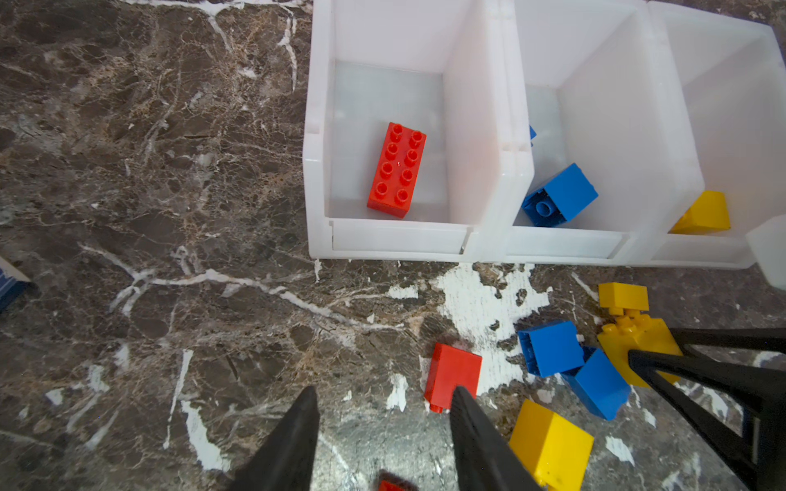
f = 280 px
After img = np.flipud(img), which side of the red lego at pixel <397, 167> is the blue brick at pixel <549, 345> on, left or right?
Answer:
right
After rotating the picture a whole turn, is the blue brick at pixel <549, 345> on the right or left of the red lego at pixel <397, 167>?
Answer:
right
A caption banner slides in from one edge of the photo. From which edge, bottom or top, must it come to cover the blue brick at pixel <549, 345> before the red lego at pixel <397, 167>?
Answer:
bottom
